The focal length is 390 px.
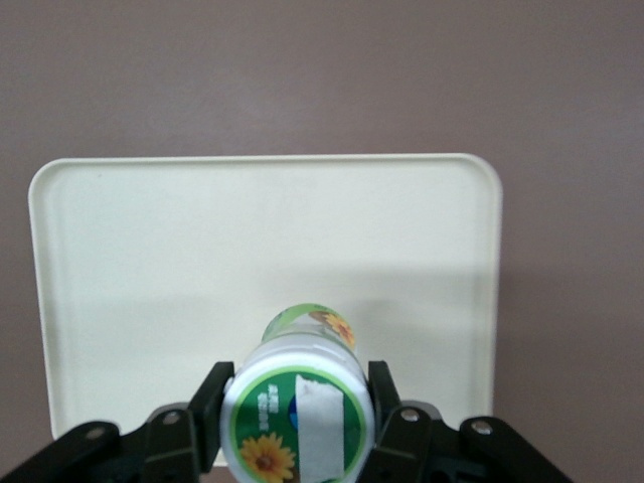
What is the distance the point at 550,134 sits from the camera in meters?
0.313

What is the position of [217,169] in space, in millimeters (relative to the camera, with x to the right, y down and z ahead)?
(-90, -60, 321)

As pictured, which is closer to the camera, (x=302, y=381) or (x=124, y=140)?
(x=302, y=381)

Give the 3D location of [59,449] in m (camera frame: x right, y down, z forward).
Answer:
(-0.065, 0.050, 0.093)

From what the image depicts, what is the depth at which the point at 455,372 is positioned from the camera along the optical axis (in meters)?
0.336

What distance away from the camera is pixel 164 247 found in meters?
0.329

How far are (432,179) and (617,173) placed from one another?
6.01 inches

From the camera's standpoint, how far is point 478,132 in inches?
12.37

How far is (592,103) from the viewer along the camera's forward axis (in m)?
0.310

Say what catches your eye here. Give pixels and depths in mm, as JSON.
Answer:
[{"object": "green gum", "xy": [298, 401], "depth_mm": 128}]

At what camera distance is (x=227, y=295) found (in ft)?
1.090

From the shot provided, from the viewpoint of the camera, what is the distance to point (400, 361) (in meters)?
0.336

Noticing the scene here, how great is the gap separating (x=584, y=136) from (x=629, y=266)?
0.117 m

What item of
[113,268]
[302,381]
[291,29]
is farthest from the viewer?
[113,268]

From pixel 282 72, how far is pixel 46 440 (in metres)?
0.388

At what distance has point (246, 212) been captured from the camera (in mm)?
324

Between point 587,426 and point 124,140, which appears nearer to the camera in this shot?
point 124,140

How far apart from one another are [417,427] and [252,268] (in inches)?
9.75
